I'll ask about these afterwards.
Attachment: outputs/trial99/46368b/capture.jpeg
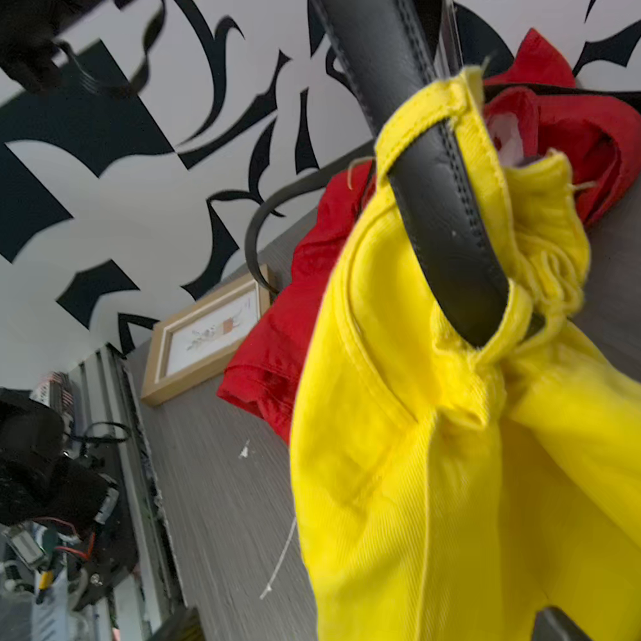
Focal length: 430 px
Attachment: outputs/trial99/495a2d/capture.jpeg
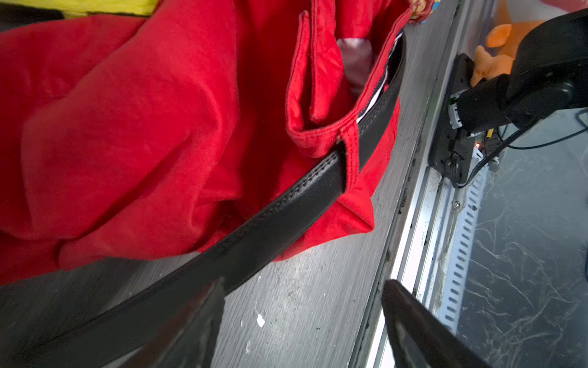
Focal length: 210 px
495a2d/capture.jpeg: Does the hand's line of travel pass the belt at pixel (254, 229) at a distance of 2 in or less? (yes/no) Yes
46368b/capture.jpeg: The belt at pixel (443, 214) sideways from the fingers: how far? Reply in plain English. The lateral move that lines the hand up with the belt at pixel (443, 214) is 0.8 in right.
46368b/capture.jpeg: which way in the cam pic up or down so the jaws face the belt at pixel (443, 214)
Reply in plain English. In the wrist camera image, pointing straight at the belt at pixel (443, 214) requires the gripper to move up.
